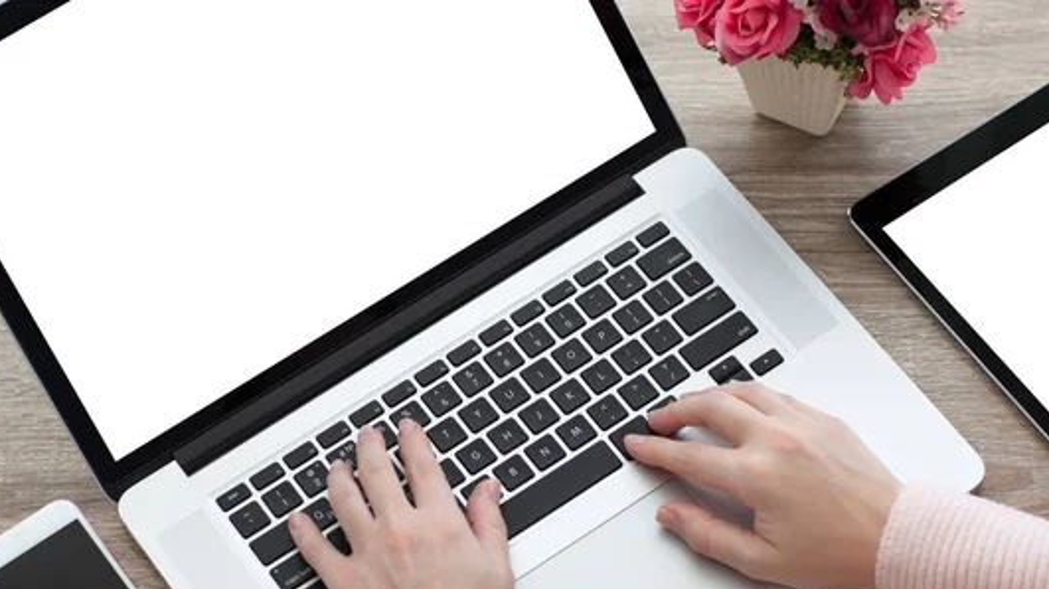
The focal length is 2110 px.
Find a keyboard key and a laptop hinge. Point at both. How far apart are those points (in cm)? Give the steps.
Keyboard key: at (560, 489), depth ≈ 108.3 cm
Laptop hinge: at (403, 327), depth ≈ 112.2 cm
Gap across the image ≈ 11.8 cm
Depth gap = 112.2 − 108.3 = 3.9 cm
Total distance = √(gap across the image² + depth gap²) = √(11.8² + 3.9²) = 12.4 cm
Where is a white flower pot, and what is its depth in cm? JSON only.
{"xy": [795, 93], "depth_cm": 115.8}
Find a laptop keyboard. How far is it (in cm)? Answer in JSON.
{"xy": [520, 404], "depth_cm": 109.7}
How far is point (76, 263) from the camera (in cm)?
106.6
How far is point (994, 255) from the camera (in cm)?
113.0
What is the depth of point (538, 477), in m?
1.085
